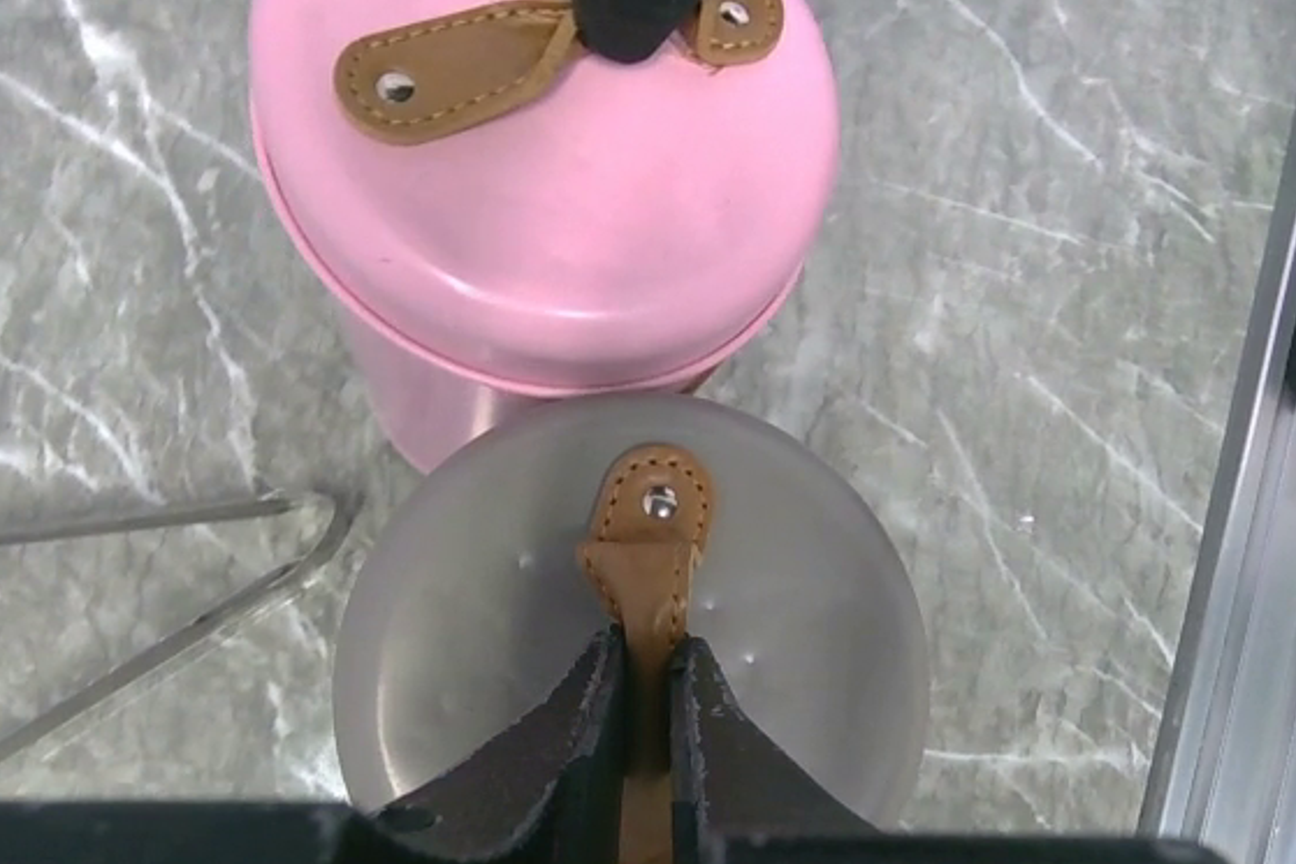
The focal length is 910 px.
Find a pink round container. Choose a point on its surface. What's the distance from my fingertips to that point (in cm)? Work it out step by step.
Where the fingertips would meet: pixel (654, 655), depth ≈ 14.9 cm
Pink round container: pixel (603, 239), depth ≈ 15.2 cm
Ahead = object depth − fingertip depth = 15.2 − 14.9 = 0.3 cm
Right of the fingertips ≈ -0.9 cm
Down from the fingertips ≈ -7.0 cm
Straight-line distance = √(ahead² + right² + down²) = √(0.3² + (-0.9)² + (-7.0)²) = 7.1 cm
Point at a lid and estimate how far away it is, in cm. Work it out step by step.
Position in the image: (474, 610)
Edge pixels: (351, 597), (918, 613)
Span in pixels = √((918 − 351)² + (613 − 597)²) = 567 px
Actual span ≈ 9.9 cm
Distance from the camera = focal length × actual span ÷ span in pixels = 910 × 9.9 ÷ 567 = 15.9 cm
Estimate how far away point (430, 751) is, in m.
0.149
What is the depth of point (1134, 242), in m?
0.359
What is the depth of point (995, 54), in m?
0.356
